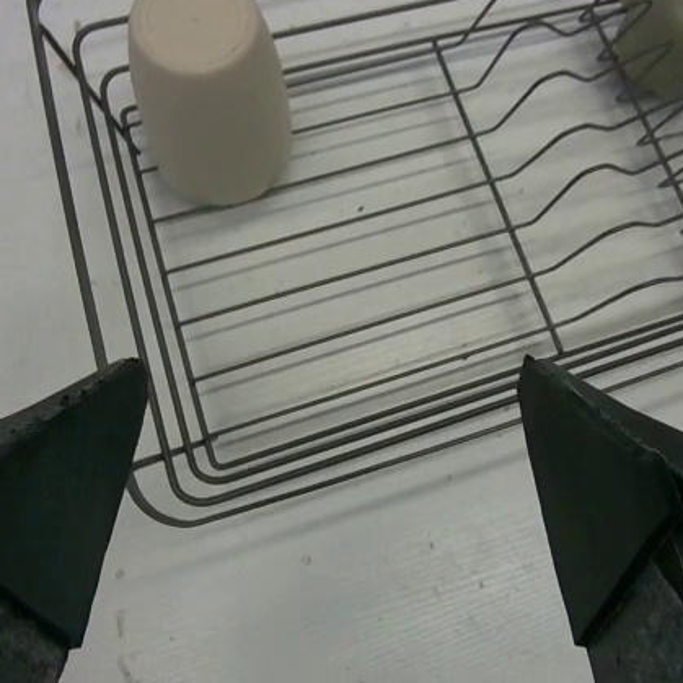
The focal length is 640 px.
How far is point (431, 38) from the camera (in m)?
0.415
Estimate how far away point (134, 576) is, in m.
0.318
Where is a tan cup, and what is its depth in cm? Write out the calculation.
Pixel: (201, 48)
Edges: (137, 103), (281, 69)
Apparent size = sqrt((281 - 137)^2 + (103 - 69)^2) = 148 px
Physical size ≈ 6.4 cm
Depth = focal length * physical size / apparent size = 640 * 6.4 / 148 = 27.7 cm
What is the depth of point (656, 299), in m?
0.383
